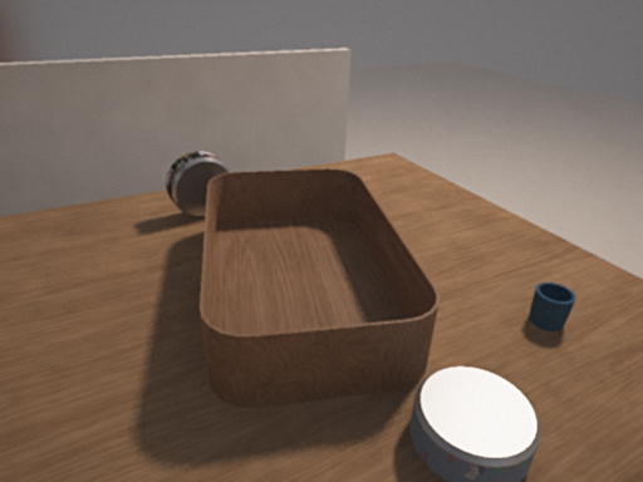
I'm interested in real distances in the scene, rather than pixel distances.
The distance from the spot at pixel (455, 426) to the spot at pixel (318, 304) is 8 inches.
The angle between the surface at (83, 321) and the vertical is 90 degrees.
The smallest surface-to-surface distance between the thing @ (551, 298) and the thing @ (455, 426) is 5 inches.
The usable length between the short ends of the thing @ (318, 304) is 12 inches.
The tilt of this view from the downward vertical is 60 degrees.
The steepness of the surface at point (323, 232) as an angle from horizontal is 0 degrees.
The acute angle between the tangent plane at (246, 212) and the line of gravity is 0 degrees.
